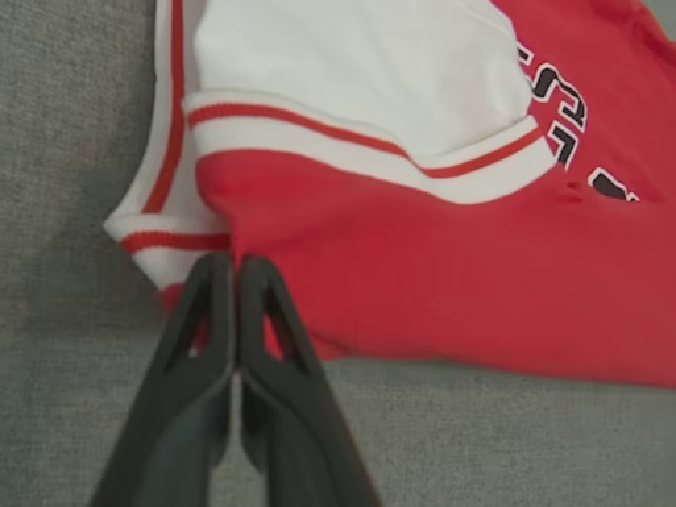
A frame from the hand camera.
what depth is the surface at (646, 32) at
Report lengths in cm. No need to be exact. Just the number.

34

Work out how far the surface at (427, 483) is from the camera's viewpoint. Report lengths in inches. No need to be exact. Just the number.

8

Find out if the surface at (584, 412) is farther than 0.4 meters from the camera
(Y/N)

N

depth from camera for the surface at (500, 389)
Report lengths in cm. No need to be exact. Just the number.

24

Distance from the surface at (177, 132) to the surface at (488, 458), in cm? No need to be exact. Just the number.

16

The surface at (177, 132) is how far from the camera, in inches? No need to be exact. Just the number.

6

